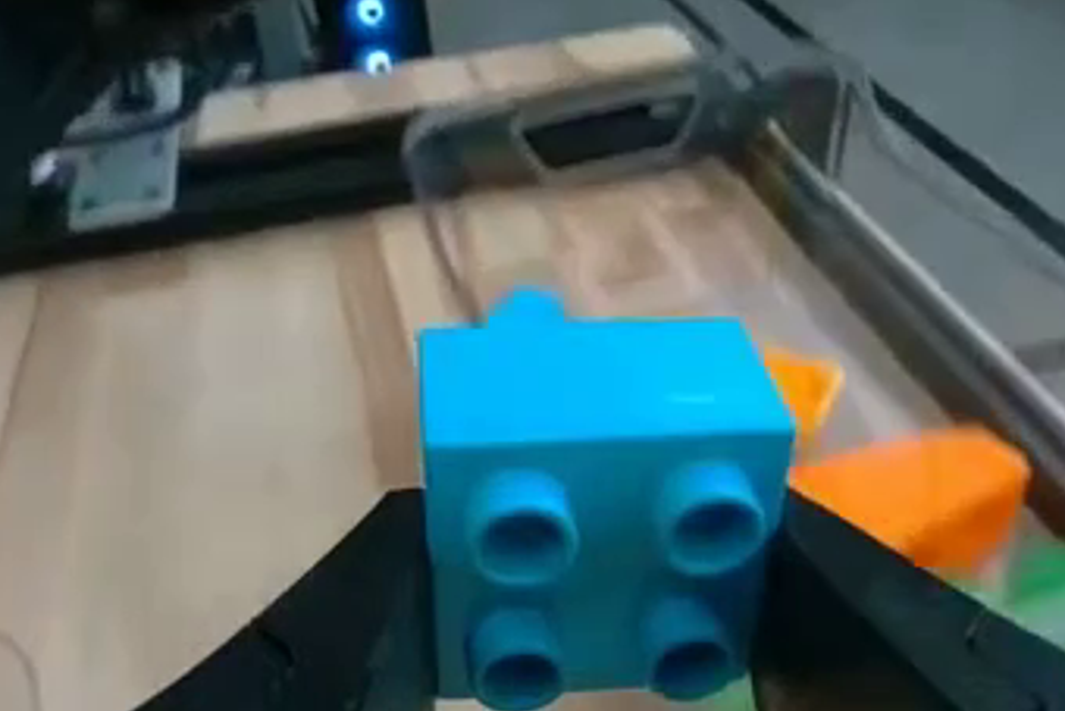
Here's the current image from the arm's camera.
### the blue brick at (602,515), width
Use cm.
3 cm

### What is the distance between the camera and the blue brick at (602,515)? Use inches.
4 in

